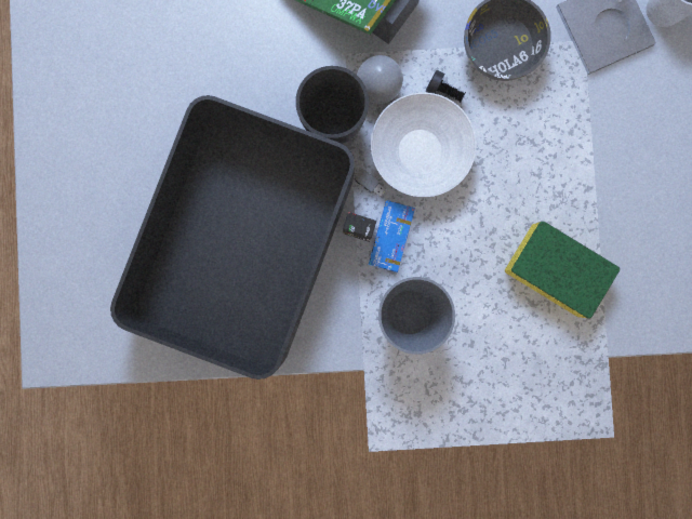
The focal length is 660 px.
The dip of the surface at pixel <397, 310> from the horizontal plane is 0°.
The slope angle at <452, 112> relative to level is 50°.
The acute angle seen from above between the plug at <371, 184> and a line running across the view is 37°.
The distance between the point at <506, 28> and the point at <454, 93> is 4.3 in.
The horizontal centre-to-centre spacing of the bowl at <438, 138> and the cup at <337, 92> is 4.5 in.
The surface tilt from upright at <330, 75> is 3°.
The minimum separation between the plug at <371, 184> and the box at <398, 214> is 0.3 in.
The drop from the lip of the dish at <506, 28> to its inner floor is 1.3 in.
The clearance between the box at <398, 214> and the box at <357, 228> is 0.2 in.
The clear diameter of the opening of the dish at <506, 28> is 3.8 in.
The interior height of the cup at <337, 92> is 3.1 in.
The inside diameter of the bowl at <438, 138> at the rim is 4.8 in.
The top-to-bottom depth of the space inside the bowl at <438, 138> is 1.4 in.
